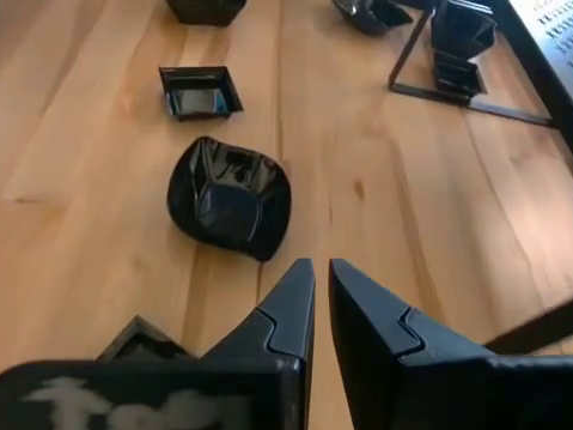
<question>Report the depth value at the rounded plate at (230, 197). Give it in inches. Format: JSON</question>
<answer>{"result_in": 11.2}</answer>
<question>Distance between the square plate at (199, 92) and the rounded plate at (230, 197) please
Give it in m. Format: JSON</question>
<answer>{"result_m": 0.116}</answer>
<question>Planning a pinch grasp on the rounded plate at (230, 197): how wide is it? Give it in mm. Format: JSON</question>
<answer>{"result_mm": 85}</answer>
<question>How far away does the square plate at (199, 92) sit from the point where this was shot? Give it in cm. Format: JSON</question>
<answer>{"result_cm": 34.3}</answer>
